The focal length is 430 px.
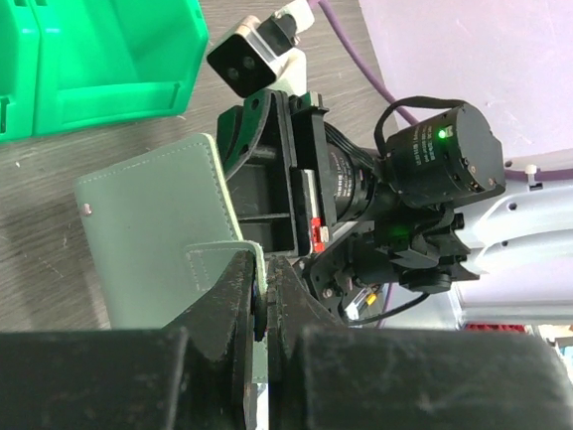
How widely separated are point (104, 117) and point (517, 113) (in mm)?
598

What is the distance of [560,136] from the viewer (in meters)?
0.630

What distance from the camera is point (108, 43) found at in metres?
0.322

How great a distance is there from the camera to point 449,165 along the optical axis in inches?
10.33

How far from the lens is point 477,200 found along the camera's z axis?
31.7 cm

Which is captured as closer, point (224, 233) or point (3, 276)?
point (224, 233)

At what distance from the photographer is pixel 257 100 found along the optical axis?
0.838ft

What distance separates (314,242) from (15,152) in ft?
0.639

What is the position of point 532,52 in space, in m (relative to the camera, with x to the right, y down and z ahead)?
(0.343, -0.227, 0.611)

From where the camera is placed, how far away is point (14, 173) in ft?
0.846

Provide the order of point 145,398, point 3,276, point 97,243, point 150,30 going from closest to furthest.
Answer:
point 145,398
point 97,243
point 3,276
point 150,30

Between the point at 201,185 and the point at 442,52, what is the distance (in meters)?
0.622

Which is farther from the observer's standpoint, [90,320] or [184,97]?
[184,97]

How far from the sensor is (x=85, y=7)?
0.311 meters

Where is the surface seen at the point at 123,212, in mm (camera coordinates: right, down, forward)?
(-69, -1, 179)

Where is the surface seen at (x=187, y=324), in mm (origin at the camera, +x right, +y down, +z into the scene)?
(-19, 21, 83)

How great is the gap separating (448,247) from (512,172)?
0.250ft

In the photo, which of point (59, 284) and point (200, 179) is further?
point (59, 284)

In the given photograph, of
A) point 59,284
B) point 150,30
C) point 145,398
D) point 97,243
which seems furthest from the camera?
point 150,30

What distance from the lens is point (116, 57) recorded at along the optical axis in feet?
1.069

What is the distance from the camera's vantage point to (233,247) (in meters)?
0.161

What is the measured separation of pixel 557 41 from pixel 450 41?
0.138 meters

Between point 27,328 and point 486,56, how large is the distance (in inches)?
26.29
